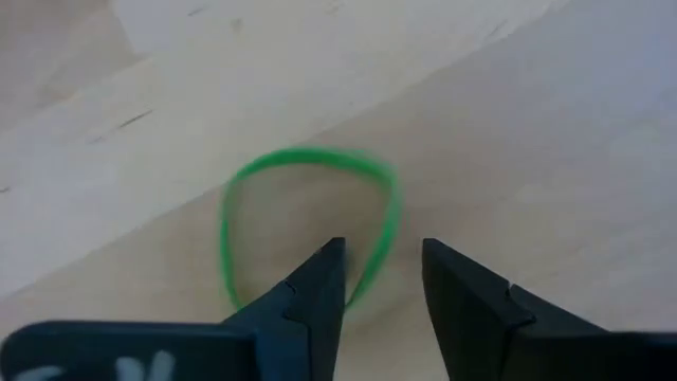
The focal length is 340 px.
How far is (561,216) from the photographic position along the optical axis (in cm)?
11.0

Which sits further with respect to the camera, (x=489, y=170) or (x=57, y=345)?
(x=489, y=170)

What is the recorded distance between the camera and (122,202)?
0.103m

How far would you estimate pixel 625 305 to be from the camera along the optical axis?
11.1cm

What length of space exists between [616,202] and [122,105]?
0.525 ft

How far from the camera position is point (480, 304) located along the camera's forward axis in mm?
67

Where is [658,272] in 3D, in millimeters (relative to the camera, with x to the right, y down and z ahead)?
(105, 26, 112)

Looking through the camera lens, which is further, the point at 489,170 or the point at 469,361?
the point at 489,170

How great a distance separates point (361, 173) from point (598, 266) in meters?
0.084

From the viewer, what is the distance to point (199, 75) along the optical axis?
104 millimetres

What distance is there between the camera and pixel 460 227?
108 mm

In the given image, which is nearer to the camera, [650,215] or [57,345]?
[57,345]

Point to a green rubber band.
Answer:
(307, 212)

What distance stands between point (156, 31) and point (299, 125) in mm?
53

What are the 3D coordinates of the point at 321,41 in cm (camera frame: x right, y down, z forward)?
(-0.6, -4.8, 10.7)

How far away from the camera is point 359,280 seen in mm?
107

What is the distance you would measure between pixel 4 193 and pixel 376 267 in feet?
0.373

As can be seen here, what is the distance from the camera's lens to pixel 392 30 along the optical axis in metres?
0.108
